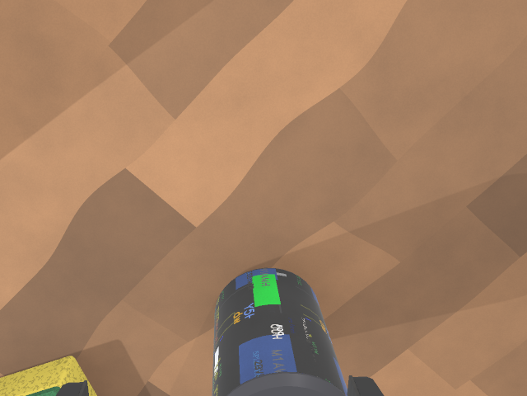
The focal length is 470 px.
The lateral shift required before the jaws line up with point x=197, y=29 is 0.4 inches to the left.
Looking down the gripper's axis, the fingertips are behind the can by 4.1 inches.
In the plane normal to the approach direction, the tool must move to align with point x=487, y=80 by 6.4 inches to the right and 2.6 inches up.
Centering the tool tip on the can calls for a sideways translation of 1.1 inches to the right.
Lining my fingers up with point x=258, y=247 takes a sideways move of 1.1 inches to the right.
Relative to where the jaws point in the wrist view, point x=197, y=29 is 3.7 inches up.
